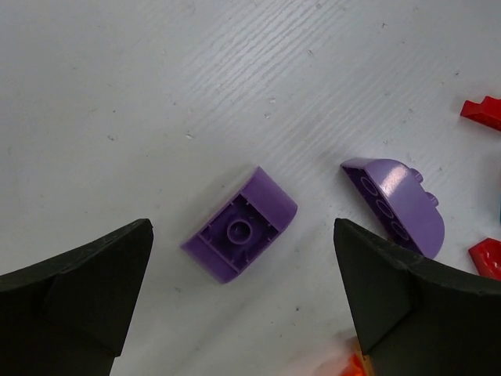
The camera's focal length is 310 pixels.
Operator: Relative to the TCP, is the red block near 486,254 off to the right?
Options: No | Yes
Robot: Yes
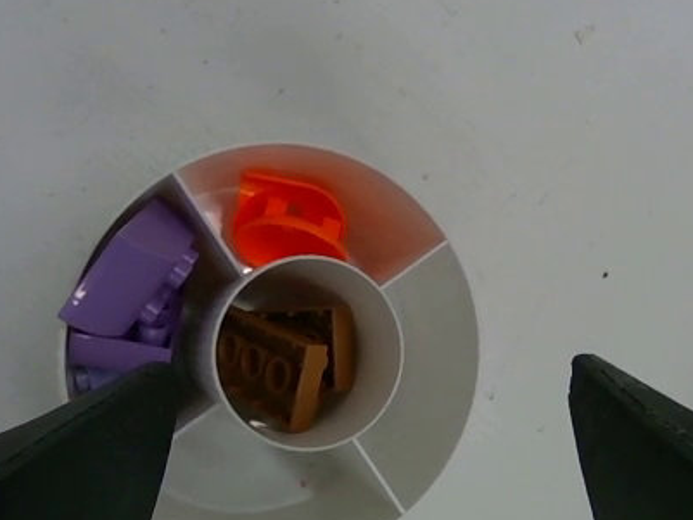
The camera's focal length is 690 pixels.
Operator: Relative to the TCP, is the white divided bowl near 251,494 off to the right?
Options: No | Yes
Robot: No
